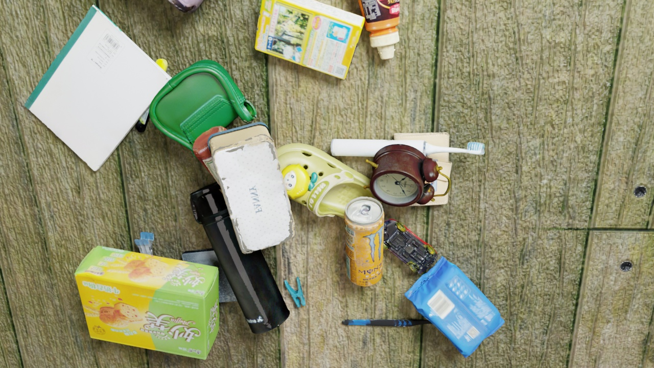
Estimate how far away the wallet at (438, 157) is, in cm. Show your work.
Opposite edges: (425, 132), (425, 205)
Physical size across the line of sight ≈ 11.2 cm
Size in pixels = 205 - 132 = 73 px
Focal length ≈ 470 px
Depth = focal length · physical size / size in pixels = 470 · 11.2 / 73 = 72.1 cm
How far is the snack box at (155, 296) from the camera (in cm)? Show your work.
Opposite edges: (77, 288), (218, 314)
Physical size across the line of sight ≈ 23.7 cm
Size in pixels = √((218 - 77)² + (314 - 288)²) = 143 px
Depth = focal length · physical size / size in pixels = 470 · 23.7 / 143 = 77.9 cm
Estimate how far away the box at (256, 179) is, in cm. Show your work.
Opposite edges: (237, 127), (269, 247)
Physical size across the line of sight ≈ 17.1 cm
Size in pixels = √((269 - 237)² + (247 - 127)²) = 124 px
Depth = focal length · physical size / size in pixels = 470 · 17.1 / 124 = 64.8 cm
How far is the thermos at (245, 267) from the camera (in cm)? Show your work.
Opposite edges: (203, 187), (274, 327)
Physical size across the line of sight ≈ 25.2 cm
Size in pixels = √((274 - 203)² + (327 - 187)²) = 157 px
Depth = focal length · physical size / size in pixels = 470 · 25.2 / 157 = 75.4 cm
